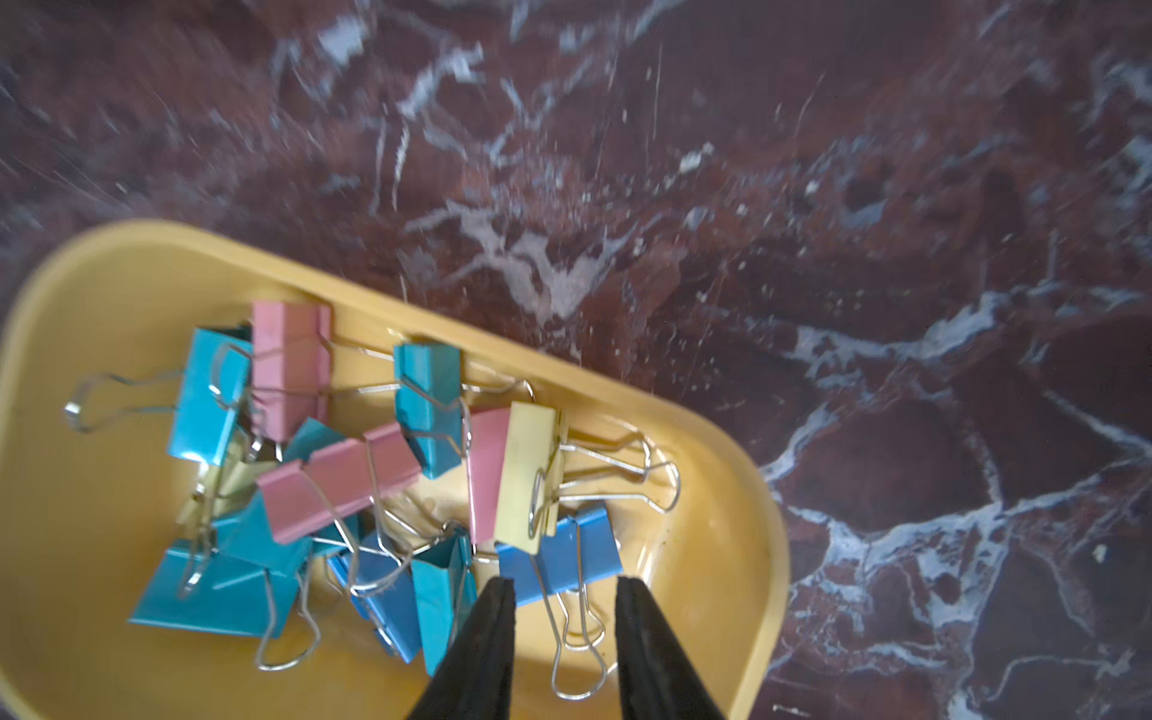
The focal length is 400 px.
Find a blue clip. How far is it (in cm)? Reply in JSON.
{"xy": [426, 363], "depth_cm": 16.1}
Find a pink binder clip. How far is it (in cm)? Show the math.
Location: (350, 471)
Endpoints: (322, 449), (352, 513)
Size in pixels = √((352 − 322)² + (513 − 449)²) = 71 px
Real size ≈ 2.8 cm
Distance from the camera = focal length × real size ÷ size in pixels = 400 × 2.8 ÷ 71 = 15.8 cm
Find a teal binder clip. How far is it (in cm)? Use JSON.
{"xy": [441, 576], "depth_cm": 15.9}
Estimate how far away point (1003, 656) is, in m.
0.184
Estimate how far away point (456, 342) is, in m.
0.116
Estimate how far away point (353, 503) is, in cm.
14.7
